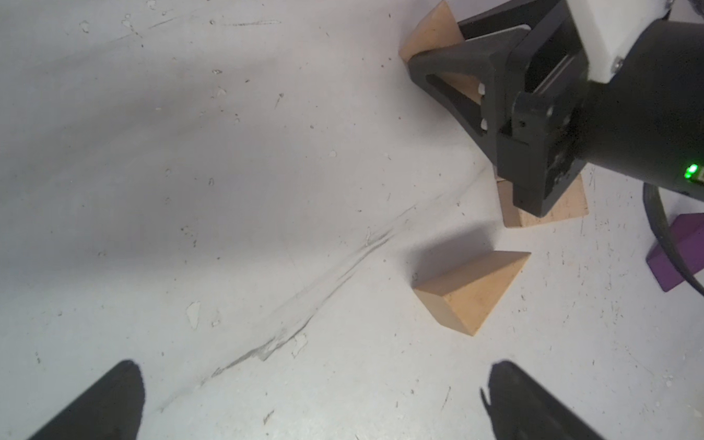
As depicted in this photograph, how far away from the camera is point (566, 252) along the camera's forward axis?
26.5cm

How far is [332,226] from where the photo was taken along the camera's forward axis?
19.9cm

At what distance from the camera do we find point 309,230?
0.19m

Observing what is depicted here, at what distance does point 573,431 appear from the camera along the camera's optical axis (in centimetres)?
7.7

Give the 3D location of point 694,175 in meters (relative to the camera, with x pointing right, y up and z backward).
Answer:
(0.124, 0.016, -0.140)

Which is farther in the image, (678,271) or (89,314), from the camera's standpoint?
(678,271)

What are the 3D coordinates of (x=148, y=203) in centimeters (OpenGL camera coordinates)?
(-10.0, 0.8, -16.3)

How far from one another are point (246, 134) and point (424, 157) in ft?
0.36

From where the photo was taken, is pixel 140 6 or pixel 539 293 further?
pixel 539 293

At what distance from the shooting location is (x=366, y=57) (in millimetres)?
212

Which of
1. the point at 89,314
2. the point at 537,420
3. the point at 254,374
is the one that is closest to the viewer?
the point at 537,420

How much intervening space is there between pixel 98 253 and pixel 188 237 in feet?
0.13

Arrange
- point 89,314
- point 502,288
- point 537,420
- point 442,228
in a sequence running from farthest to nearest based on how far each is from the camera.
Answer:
point 442,228 → point 502,288 → point 89,314 → point 537,420

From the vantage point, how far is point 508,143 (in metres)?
0.17

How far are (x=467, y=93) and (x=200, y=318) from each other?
0.622 ft

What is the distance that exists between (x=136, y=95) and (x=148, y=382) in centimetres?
12.9

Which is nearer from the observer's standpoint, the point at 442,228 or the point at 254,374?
the point at 254,374

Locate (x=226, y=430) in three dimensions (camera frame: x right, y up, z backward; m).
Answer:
(-0.061, -0.094, -0.174)

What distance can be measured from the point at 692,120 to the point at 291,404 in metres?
0.20

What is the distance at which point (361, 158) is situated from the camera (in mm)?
208

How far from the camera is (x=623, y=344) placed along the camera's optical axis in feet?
0.92

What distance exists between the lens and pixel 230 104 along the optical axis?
0.589ft

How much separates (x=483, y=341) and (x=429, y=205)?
0.279 feet
